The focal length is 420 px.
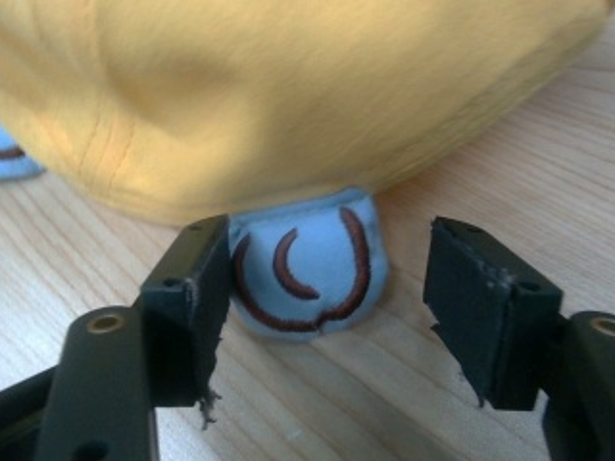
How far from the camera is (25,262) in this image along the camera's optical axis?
0.131 m

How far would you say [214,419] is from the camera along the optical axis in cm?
10.7

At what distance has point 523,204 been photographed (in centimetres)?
12.9

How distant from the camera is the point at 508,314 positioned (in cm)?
6.8

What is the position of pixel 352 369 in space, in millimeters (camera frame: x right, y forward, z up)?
(12, 111, -37)

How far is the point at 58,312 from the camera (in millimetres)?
123

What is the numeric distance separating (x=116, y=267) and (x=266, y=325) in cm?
5.4

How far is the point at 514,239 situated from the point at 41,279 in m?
0.145

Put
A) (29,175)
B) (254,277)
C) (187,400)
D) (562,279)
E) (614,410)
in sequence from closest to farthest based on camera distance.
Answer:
(614,410)
(187,400)
(254,277)
(562,279)
(29,175)

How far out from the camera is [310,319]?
0.107 m

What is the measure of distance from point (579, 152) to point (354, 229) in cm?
8.7

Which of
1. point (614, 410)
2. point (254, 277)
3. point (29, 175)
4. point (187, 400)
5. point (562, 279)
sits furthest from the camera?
point (29, 175)

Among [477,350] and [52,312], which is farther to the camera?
[52,312]

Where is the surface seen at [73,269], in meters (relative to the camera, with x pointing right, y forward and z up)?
(-0.074, 0.129, -0.013)

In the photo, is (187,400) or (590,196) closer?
(187,400)

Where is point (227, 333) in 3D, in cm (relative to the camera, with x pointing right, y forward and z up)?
(-2.3, 11.7, -2.9)

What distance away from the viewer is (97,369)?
0.176 feet

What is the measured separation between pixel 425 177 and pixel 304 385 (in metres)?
0.074

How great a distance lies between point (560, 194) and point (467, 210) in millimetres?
28

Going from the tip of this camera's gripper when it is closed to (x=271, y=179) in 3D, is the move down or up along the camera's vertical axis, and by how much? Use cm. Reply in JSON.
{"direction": "up", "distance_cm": 2.0}

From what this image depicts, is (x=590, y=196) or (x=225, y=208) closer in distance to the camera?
(x=225, y=208)

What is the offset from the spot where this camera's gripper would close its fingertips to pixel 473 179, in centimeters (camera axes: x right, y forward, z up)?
(4.9, 2.1, 2.5)

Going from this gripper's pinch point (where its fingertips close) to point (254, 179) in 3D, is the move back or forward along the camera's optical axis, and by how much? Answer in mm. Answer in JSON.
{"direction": "back", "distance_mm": 17}

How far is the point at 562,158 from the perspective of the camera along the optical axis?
0.442 feet

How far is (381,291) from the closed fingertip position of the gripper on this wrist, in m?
0.018

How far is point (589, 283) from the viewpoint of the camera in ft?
0.382
